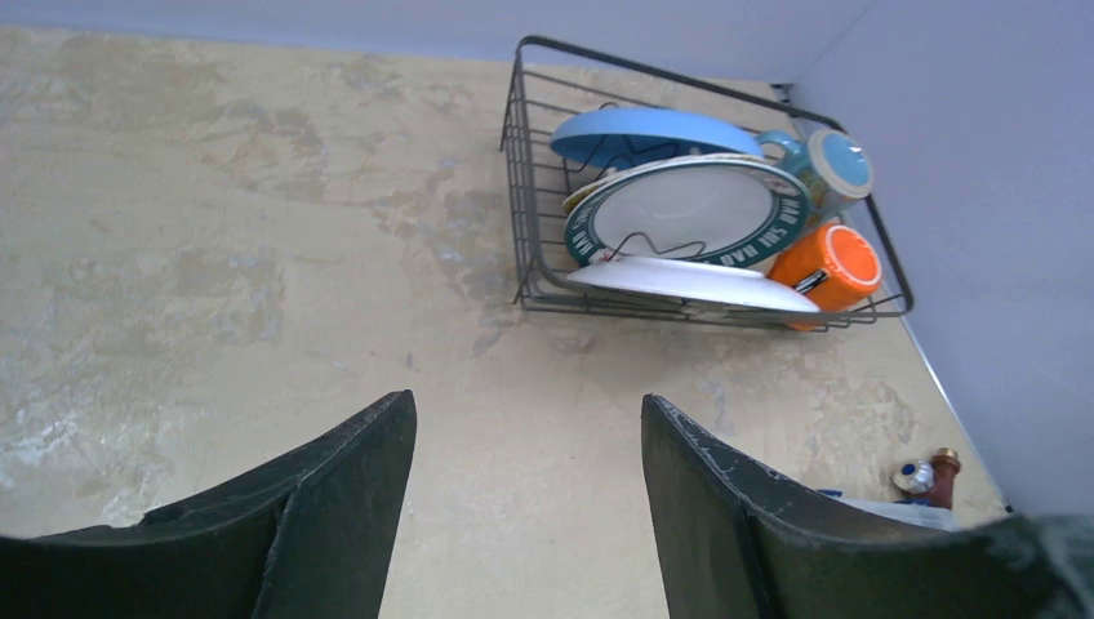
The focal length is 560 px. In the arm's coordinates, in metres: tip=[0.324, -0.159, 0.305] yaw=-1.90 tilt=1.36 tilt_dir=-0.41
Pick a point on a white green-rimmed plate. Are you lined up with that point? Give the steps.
White green-rimmed plate: at (719, 200)
Going straight down, the gripper lands at: (389, 537)
Offset right in the picture ≈ 0.211 m
Offset up in the picture ≈ 0.252 m
Picture right, in the arm's axes = (cos(yaw), sin(yaw)) = (cos(-1.90), sin(-1.90)) = (-0.323, -0.946)
Picture up, in the arm's axes = (-sin(yaw), cos(yaw)) = (0.946, -0.323)
Move = offset right * picture right + offset up * picture up = 0.211 * (-0.323, -0.946) + 0.252 * (0.946, -0.323) = (0.170, -0.281) m
New position = tip + move = (0.324, -0.159) + (0.170, -0.281) = (0.494, -0.440) m
Distance to move = sqrt(0.170^2 + (-0.281)^2) = 0.328 m
Lined up (within 0.02 m)? 0.328 >= 0.02, so no
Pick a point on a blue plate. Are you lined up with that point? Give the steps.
Blue plate: at (621, 138)
Going straight down, the gripper lands at: (389, 537)
Offset right in the picture ≈ 0.127 m
Offset up in the picture ≈ 0.298 m
Picture right, in the arm's axes = (cos(yaw), sin(yaw)) = (cos(-1.90), sin(-1.90)) = (-0.323, -0.946)
Picture up, in the arm's axes = (-sin(yaw), cos(yaw)) = (0.946, -0.323)
Move = offset right * picture right + offset up * picture up = 0.127 * (-0.323, -0.946) + 0.298 * (0.946, -0.323) = (0.241, -0.216) m
New position = tip + move = (0.324, -0.159) + (0.241, -0.216) = (0.565, -0.375) m
Distance to move = sqrt(0.241^2 + (-0.216)^2) = 0.324 m
Lined up (within 0.02 m)? 0.324 >= 0.02, so no
